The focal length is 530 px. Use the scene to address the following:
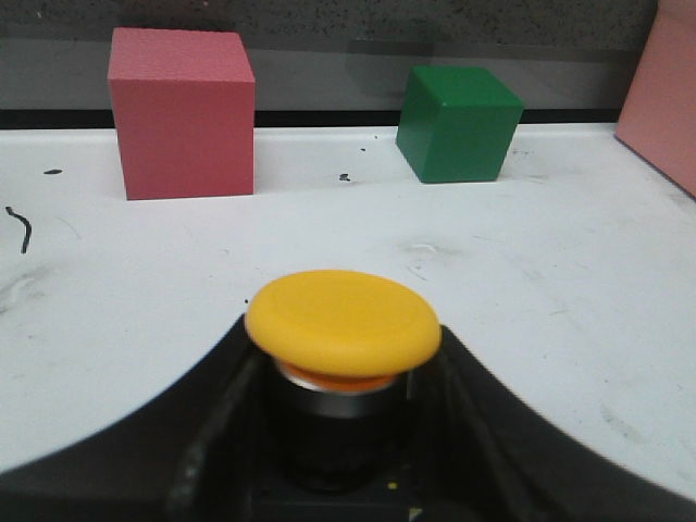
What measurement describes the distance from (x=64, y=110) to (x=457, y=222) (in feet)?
0.737

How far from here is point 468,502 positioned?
0.076m

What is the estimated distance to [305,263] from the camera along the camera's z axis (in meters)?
0.236

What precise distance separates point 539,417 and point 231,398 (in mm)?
46

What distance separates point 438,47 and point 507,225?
0.122 metres

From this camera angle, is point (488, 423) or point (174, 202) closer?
point (488, 423)

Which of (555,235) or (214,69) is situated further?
(555,235)

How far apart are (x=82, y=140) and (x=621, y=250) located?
290mm

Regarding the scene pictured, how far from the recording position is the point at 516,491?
0.206ft

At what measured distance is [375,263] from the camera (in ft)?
0.796

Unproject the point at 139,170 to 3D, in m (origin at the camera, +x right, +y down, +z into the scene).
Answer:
(-0.096, -0.030, 0.246)

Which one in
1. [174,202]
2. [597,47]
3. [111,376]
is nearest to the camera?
[111,376]

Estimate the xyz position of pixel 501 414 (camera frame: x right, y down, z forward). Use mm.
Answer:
(22, 26, 78)

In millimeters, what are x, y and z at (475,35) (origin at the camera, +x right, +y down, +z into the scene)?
(77, -122, 326)

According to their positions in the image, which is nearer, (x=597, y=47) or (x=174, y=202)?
(x=174, y=202)

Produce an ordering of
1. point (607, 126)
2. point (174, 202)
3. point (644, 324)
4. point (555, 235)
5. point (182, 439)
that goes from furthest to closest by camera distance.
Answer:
point (607, 126) > point (555, 235) > point (174, 202) > point (644, 324) > point (182, 439)

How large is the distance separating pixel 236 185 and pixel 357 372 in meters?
0.192

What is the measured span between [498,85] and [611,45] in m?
0.113

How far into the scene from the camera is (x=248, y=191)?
270mm

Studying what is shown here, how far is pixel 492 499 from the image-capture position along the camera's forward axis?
0.068 m

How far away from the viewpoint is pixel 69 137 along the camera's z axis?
290mm

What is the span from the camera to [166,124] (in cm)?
23.5

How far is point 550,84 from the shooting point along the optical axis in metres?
0.367
